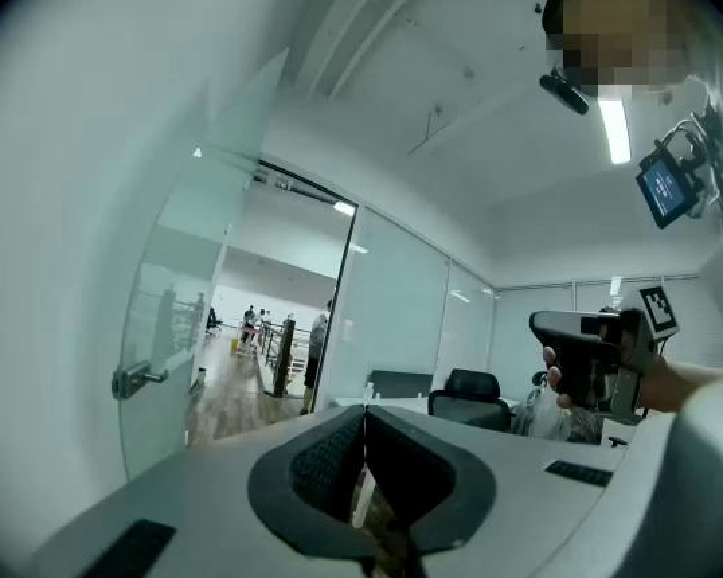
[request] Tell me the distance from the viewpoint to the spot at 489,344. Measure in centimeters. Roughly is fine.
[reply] Close to 239 cm.
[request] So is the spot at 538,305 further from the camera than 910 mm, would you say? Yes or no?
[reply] Yes
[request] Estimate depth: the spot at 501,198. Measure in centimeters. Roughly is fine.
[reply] Roughly 258 cm from the viewpoint.
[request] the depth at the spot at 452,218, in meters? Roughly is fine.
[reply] Around 2.27 m.
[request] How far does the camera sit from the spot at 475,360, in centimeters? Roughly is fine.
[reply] Its depth is about 218 cm.
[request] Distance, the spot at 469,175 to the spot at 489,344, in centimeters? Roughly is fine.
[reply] About 230 cm, straight-line.
